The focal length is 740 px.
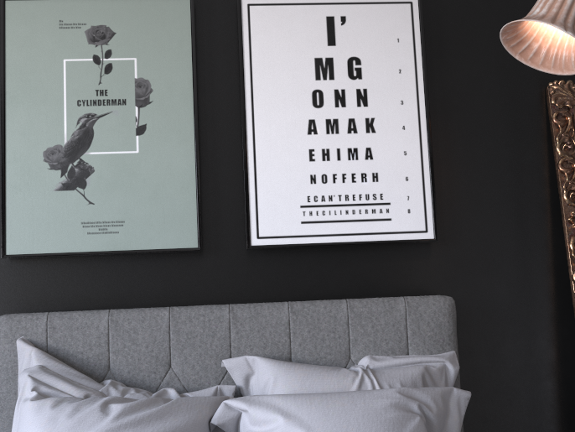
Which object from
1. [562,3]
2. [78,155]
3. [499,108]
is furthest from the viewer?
[499,108]

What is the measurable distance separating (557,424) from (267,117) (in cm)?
174

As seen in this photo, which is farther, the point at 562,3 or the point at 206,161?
the point at 206,161

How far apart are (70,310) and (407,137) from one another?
1.55m

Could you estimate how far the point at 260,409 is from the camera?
7.90ft

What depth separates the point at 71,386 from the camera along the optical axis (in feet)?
8.38

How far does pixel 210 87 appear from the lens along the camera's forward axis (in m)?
3.13

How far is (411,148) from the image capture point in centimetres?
311

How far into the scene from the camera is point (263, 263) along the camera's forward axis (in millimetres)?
3053

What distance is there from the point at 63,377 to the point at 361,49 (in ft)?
5.80

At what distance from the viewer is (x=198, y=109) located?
311 cm

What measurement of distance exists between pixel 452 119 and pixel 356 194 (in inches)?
21.5

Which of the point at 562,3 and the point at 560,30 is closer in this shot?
the point at 562,3

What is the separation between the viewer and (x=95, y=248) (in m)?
2.96

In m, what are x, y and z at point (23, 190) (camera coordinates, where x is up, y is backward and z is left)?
(0.10, -2.96, 1.05)

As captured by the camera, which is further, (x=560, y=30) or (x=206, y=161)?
(x=206, y=161)

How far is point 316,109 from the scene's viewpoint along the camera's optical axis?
3103 mm

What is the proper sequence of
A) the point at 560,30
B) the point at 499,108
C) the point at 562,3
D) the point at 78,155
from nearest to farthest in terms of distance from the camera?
the point at 562,3
the point at 560,30
the point at 78,155
the point at 499,108

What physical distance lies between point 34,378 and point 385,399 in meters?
1.20

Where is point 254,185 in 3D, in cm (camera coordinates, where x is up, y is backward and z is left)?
(12, -304, 14)

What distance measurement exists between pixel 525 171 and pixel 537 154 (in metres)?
0.09

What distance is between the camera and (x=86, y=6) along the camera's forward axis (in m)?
3.08

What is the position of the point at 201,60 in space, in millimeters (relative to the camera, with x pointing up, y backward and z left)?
(654, -3141, 363)
